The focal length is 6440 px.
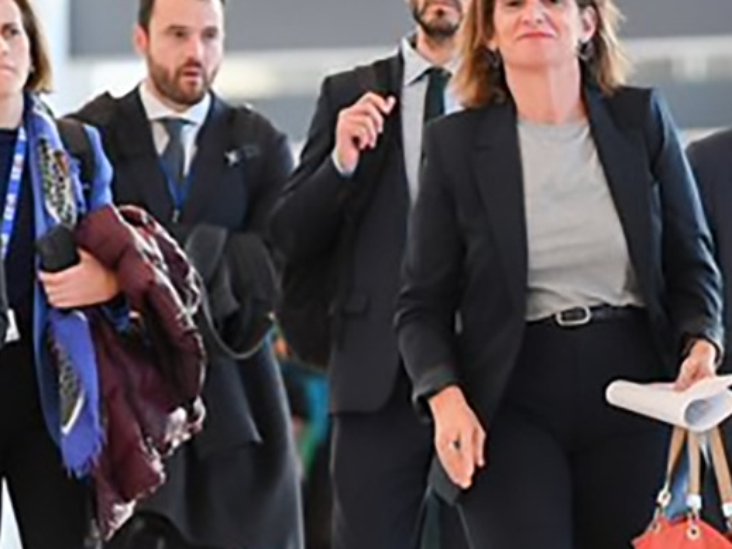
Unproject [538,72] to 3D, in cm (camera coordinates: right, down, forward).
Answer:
(31, -36, 1143)

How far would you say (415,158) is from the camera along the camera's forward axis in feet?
43.6

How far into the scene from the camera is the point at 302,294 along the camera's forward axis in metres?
13.5

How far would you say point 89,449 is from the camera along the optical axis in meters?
12.2

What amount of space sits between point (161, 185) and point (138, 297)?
1685 millimetres

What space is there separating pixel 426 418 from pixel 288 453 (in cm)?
239

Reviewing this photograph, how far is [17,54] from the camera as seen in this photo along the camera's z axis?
12404 mm

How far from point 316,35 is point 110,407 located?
21.3 metres

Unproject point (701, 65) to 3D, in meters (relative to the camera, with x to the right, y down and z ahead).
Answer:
(2.94, -1.83, 56.35)

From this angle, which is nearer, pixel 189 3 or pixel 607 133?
pixel 607 133

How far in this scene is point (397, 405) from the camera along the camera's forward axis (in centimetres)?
1310

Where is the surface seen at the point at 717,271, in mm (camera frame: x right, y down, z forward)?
(637, -5, 11668)

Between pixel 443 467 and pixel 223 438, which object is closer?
pixel 443 467

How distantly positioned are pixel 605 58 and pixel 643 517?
2.79ft

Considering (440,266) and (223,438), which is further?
(223,438)

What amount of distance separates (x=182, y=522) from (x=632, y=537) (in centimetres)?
262

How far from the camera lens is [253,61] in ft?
114

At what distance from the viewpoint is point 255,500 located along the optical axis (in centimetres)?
1405

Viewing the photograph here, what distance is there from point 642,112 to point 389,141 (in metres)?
1.89

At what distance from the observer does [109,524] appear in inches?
487

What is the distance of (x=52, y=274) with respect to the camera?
12170 mm
